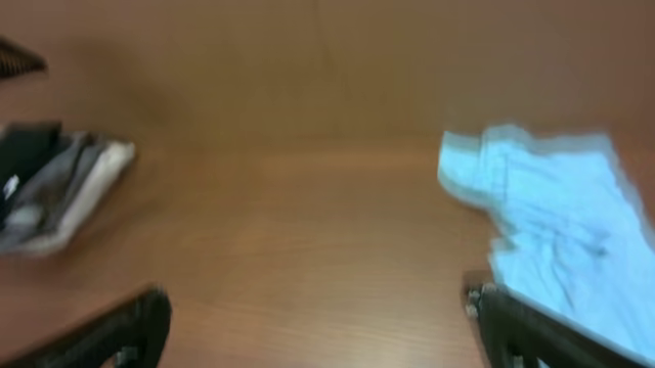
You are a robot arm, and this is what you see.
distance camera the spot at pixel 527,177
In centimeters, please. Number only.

55.2

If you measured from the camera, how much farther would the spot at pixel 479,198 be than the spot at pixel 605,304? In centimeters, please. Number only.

16.1

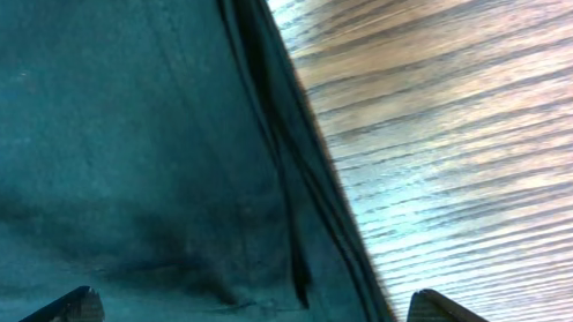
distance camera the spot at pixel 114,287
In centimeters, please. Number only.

16.8

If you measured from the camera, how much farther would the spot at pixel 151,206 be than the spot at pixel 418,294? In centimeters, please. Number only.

5.3

